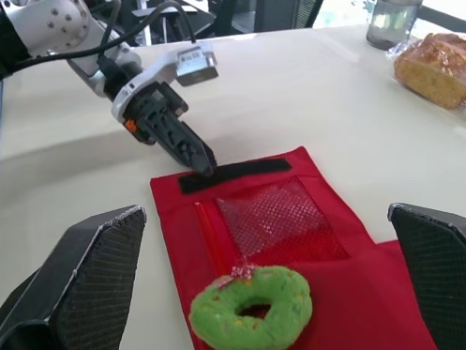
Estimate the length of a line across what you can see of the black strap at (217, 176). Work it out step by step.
Actual size ≈ 12.0 cm
Opposite edges: (181, 185), (286, 160)
Apparent size = √((286 − 181)² + (185 − 160)²) = 108 px
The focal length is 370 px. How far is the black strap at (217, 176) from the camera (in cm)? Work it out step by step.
Distance = focal length × actual size ÷ apparent size = 370 × 12.0 ÷ 108 = 41.1 cm
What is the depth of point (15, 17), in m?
0.33
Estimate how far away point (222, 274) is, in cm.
29.5
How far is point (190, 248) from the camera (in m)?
0.32
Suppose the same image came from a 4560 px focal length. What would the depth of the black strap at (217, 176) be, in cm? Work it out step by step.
Distance = focal length × actual size ÷ apparent size = 4560 × 12.0 ÷ 108 = 506.7 cm
